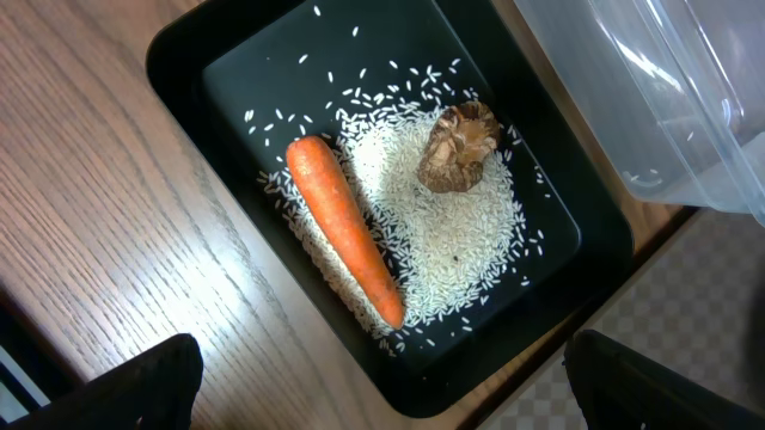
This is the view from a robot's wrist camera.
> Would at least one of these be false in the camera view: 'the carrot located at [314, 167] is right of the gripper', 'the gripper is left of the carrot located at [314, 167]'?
yes
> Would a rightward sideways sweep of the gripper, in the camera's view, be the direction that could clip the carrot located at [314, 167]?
no
